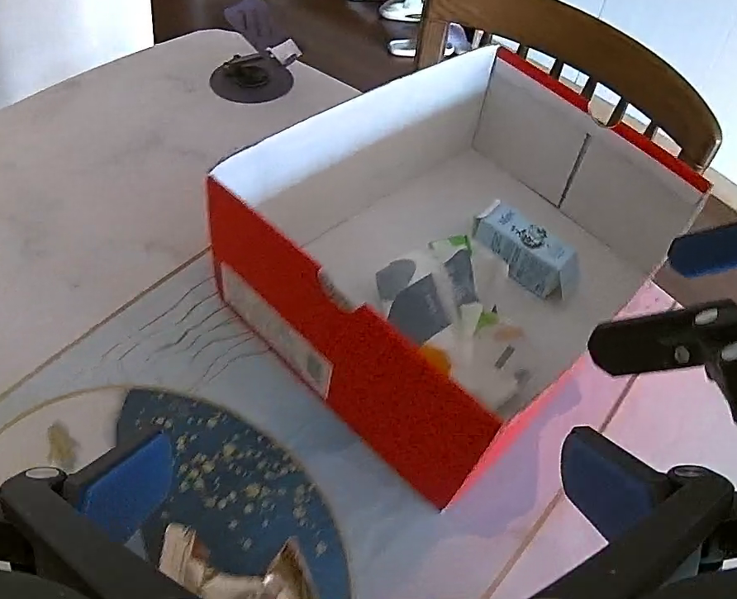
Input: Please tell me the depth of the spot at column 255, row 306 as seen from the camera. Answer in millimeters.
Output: Somewhere near 374 millimeters.
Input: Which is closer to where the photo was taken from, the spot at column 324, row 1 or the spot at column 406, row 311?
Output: That would be the spot at column 406, row 311.
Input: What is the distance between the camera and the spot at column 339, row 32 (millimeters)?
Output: Roughly 2200 millimeters.
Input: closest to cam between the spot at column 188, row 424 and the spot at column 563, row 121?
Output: Looks like the spot at column 188, row 424.
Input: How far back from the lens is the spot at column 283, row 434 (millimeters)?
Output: 361 millimeters from the camera.
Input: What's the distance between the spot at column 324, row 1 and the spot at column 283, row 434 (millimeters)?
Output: That's roughly 2404 millimeters.
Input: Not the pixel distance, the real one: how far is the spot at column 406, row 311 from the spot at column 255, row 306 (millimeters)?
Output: Just about 94 millimeters.
